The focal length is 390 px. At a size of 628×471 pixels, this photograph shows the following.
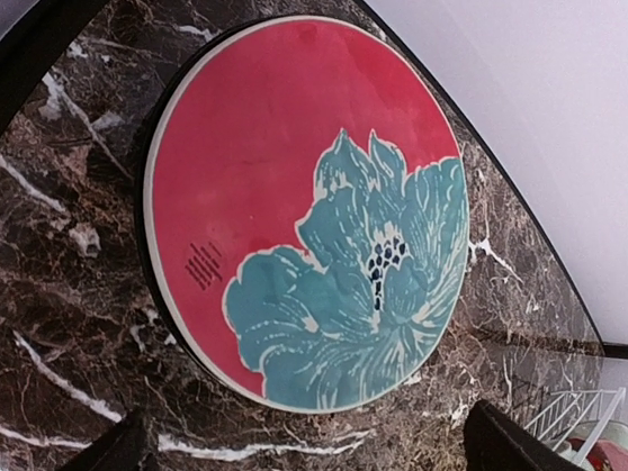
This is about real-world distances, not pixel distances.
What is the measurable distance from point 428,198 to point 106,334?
210 millimetres

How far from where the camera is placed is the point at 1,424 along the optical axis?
122mm

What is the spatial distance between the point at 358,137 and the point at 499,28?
0.168 metres

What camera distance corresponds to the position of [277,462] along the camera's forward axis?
0.680 feet

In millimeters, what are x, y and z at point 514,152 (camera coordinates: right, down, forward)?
(221, -90, 379)

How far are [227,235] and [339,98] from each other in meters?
0.103

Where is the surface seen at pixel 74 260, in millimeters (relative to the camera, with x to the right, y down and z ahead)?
(-107, 12, 150)

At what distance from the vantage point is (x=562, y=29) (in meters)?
0.228

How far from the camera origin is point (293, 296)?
192mm

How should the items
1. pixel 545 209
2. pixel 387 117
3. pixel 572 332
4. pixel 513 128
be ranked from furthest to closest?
pixel 572 332 → pixel 545 209 → pixel 513 128 → pixel 387 117

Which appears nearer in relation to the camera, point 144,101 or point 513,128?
point 144,101

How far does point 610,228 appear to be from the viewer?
412 millimetres

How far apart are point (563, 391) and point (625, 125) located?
0.462 metres

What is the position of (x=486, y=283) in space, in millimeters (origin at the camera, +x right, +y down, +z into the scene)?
(166, 47, 346)

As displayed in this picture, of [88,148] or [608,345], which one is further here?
[608,345]

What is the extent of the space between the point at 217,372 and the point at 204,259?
48 mm

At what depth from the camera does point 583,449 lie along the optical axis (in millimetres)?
277

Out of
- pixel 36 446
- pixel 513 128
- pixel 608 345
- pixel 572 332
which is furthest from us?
pixel 608 345

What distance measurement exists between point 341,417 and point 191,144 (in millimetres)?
193

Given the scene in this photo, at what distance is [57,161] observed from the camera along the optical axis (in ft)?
0.477

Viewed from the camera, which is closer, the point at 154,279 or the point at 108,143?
the point at 154,279

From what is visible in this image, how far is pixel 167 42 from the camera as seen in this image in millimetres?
175

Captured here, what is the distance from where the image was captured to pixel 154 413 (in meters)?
0.168
